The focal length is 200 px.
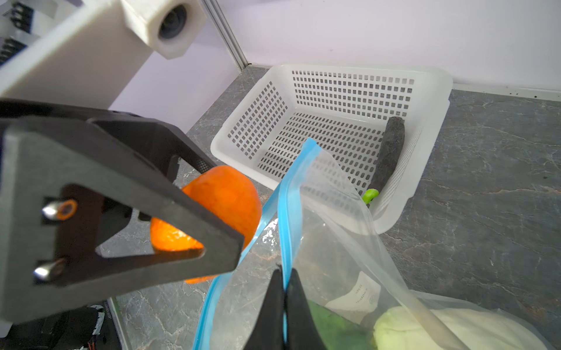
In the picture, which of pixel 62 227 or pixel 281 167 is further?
pixel 281 167

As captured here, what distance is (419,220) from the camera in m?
0.291

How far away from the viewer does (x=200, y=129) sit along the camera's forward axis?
64.4cm

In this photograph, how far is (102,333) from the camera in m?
0.373

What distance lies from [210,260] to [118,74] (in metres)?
0.097

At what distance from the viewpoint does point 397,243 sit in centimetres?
28.7

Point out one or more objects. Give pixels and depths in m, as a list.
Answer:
- white perforated basket [358, 72]: 0.355 m

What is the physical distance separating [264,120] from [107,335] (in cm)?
50.5

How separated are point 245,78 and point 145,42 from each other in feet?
2.178

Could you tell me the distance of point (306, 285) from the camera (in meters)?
0.231

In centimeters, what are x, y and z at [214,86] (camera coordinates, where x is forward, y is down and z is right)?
(75.0, -29.0, -26.2)

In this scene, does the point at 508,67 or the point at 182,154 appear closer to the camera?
the point at 182,154

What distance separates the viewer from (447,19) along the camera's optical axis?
34.3 centimetres

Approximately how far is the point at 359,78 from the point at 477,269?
1.026 feet

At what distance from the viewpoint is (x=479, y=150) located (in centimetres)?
30.9

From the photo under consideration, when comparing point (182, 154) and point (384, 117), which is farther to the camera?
point (384, 117)

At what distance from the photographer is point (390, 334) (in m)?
0.187

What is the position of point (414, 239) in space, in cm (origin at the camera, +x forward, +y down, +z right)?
(28.2, 9.5, 18.7)
